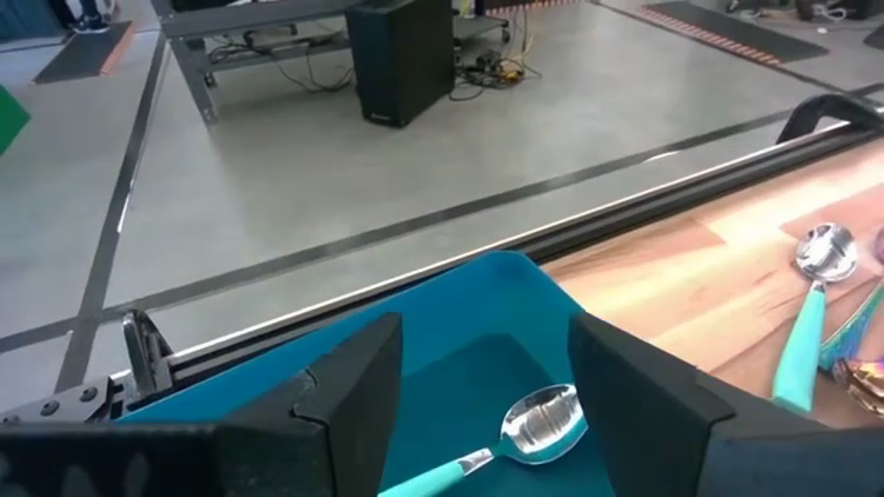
**After mirroring the image top-to-bottom, on which side of the gripper, right or left, would the teal handle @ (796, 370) sit?**
Right

**Which direction, right or left, would you tug the teal handle to get it nearer the middle of the image?**
Left

